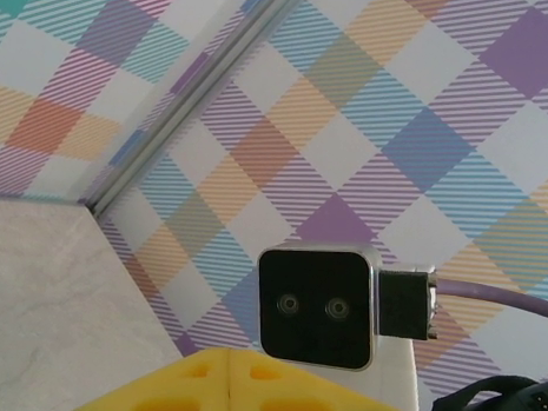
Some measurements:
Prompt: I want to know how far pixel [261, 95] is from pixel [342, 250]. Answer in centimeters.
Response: Just about 63.9 cm.

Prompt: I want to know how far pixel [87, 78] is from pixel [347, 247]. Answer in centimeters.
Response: Just about 57.3 cm.

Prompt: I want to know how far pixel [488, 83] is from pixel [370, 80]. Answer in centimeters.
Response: Just about 15.7 cm.

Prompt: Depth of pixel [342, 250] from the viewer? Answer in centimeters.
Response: Looks like 16.6 cm.

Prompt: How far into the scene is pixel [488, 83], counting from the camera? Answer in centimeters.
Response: The camera is 64.9 cm from pixel [488, 83].

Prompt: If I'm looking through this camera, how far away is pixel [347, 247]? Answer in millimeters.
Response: The depth is 168 mm.

